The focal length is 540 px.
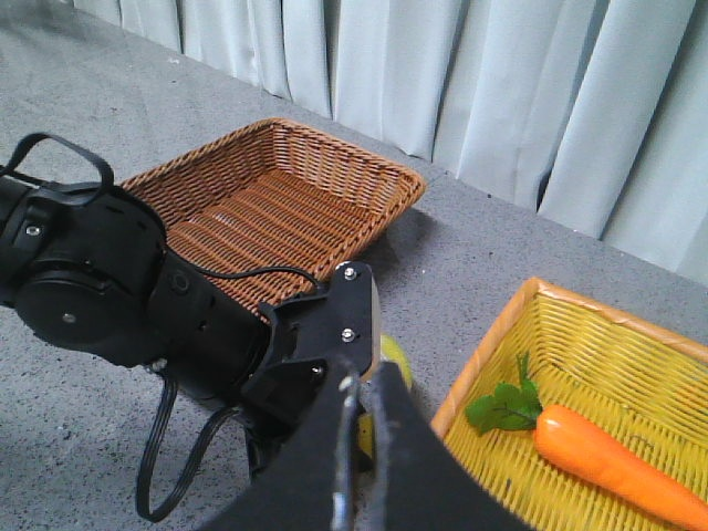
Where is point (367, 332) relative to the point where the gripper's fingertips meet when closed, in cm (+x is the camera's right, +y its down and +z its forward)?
(0.4, 0.7, 15.0)

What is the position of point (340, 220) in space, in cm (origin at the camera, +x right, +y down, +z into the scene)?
(-2.1, -3.8, 60.8)

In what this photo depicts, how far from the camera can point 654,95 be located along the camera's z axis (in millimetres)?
531

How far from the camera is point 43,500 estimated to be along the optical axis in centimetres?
36.9

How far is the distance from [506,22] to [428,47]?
0.391 ft

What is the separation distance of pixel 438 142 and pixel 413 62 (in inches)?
4.30

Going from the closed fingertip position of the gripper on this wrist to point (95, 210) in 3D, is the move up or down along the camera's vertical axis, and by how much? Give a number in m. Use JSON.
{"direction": "up", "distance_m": 0.051}

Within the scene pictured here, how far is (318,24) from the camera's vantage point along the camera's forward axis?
0.73 metres

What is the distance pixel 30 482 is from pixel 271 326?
23.0cm

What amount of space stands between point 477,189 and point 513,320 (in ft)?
0.97

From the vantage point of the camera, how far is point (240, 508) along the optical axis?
0.216 ft

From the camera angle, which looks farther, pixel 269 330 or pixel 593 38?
pixel 593 38

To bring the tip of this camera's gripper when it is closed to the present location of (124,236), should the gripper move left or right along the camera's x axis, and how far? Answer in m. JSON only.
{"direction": "left", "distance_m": 0.105}

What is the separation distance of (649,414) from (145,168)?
0.61 m

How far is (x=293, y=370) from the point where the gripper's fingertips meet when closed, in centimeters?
16.3

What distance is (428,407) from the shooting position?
443 millimetres

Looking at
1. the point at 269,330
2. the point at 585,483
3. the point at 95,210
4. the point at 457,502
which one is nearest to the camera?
the point at 457,502

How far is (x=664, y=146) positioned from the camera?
558 millimetres

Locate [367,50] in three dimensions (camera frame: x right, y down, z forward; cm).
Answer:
(1.2, -26.4, 70.6)

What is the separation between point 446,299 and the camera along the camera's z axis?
543 millimetres

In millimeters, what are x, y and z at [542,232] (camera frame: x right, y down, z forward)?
(216, -25, 637)

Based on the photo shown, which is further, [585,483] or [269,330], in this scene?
[585,483]

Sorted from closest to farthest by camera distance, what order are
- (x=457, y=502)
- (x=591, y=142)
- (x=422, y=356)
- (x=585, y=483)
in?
(x=457, y=502)
(x=585, y=483)
(x=422, y=356)
(x=591, y=142)

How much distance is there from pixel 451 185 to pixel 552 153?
5.41 inches

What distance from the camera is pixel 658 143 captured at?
0.56 metres

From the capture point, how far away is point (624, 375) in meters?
0.45
